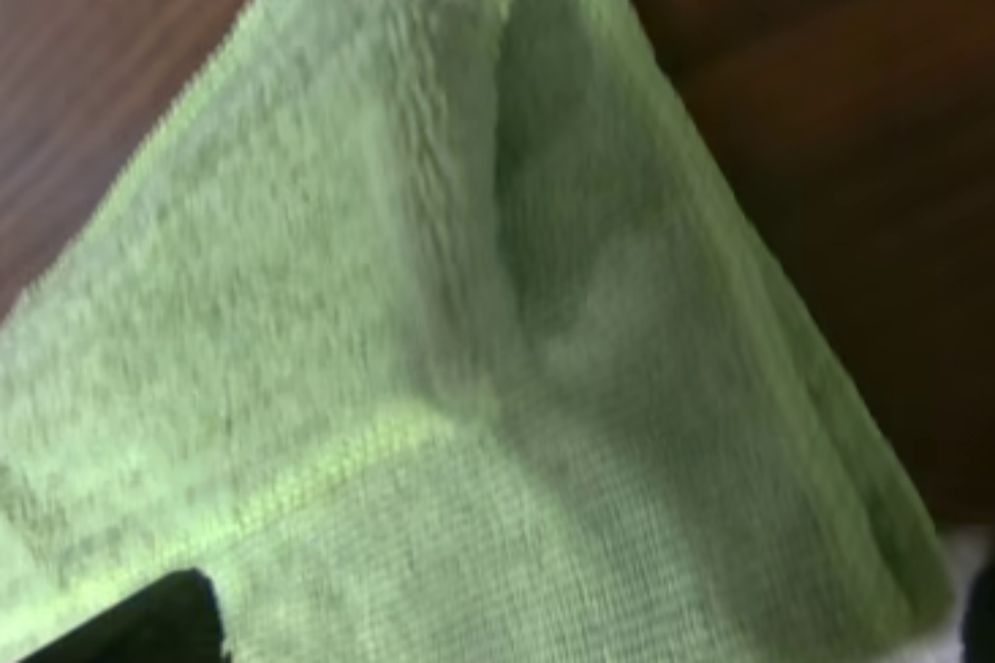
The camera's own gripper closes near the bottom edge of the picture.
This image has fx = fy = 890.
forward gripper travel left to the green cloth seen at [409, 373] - 43 mm
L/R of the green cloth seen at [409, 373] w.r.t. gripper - Left
